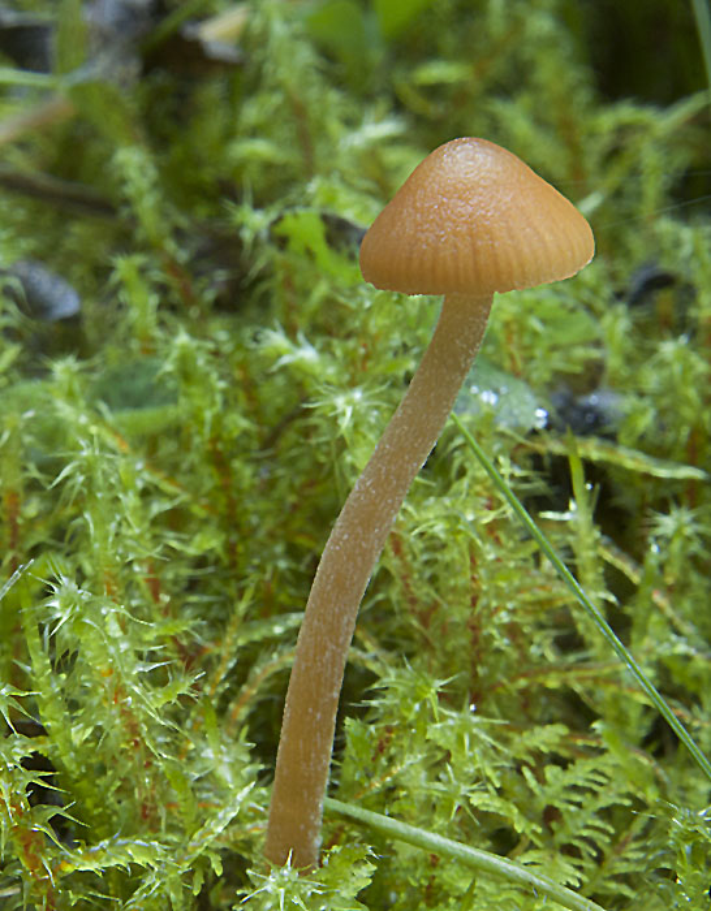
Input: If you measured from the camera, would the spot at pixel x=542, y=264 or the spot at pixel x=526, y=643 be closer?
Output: Should be the spot at pixel x=542, y=264.
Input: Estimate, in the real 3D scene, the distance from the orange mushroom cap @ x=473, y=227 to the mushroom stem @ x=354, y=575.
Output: Estimated: 0.024 metres.
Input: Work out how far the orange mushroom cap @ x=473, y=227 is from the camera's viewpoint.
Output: Around 0.079 metres.
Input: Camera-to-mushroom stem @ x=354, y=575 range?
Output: Around 0.087 metres.
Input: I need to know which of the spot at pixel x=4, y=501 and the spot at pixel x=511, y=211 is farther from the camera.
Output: I think the spot at pixel x=4, y=501.
